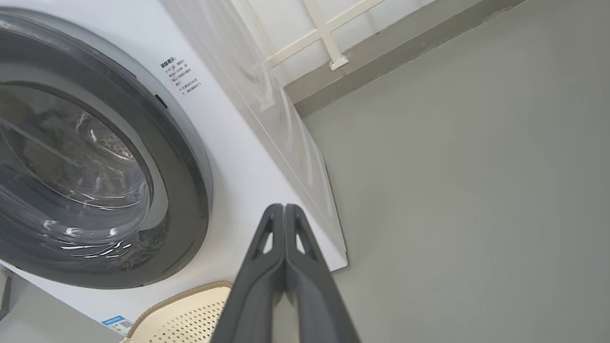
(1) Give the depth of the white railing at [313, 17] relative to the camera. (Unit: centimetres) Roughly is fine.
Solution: 100
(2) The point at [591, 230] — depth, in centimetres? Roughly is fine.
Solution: 45
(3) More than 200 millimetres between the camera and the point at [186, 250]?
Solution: yes
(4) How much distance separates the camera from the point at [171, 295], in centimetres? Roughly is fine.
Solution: 59
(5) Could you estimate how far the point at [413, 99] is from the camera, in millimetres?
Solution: 907
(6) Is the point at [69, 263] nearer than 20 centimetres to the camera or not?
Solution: no
